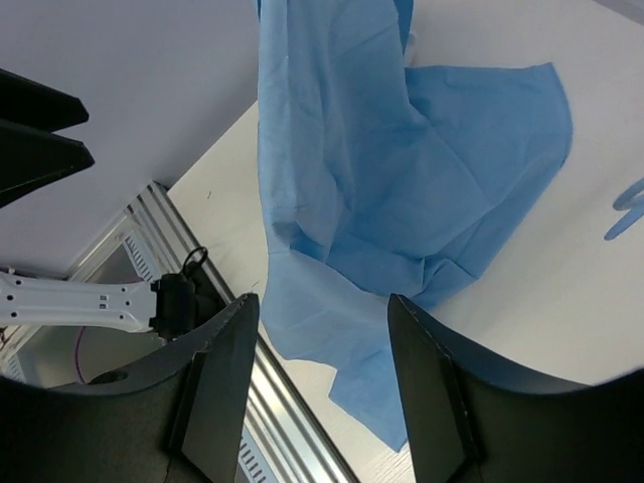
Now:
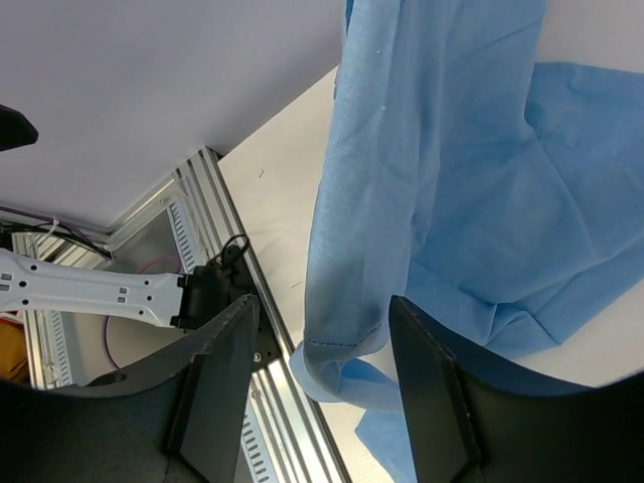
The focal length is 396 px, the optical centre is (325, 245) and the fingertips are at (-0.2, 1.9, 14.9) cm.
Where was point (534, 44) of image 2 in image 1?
[404, 47]
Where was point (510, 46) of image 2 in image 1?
[381, 43]
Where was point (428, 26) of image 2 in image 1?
[310, 21]
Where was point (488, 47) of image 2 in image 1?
[365, 44]
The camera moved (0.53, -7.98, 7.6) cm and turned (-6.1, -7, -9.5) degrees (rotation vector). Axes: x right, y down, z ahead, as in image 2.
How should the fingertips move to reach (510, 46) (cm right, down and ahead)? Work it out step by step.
Match in image 1: (381, 43)
Lens distortion: small
With the camera's turn undone = (381, 43) rotated by (6.1, 7, 9.5) degrees = (476, -3)
Parallax in y = -3 - 46 = -49 px
Pixels from centre = -3 - 245 = -248 px
Depth = (focal length * move down - pixels from centre * move ahead) / parallax = (396 * (-7.98) - (-248) * 7.6) / (-49) = (-3160.08 - (-1884.8)) / (-49) = -1275.28 / (-49) = 26.0 cm
Right of the camera ≈ 12.4 cm
Down from the camera ≈ -13.2 cm
Offset = (right, down, depth) - fingertips = (12.4, -13.2, 26.0) - (-0.2, 1.9, 14.9) = (12.6, -15.1, 11.1) cm
Between the fingers? no
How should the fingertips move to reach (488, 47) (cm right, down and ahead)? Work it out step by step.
Match in image 1: (365, 44)
Lens distortion: small
With the camera's turn undone = (365, 44) rotated by (6.1, 7, 9.5) degrees = (458, -4)
Parallax in y = -4 - 47 = -51 px
Pixels from centre = -4 - 245 = -249 px
Depth = (focal length * move down - pixels from centre * move ahead) / parallax = (396 * (-7.98) - (-249) * 7.6) / (-51) = (-3160.08 - (-1892.4)) / (-51) = -1267.68 / (-51) = 24.9 cm
Right of the camera ≈ 10.4 cm
Down from the camera ≈ -12.6 cm
Offset = (right, down, depth) - fingertips = (10.4, -12.6, 24.9) - (-0.2, 1.9, 14.9) = (10.6, -14.5, 10.0) cm
Between the fingers? no
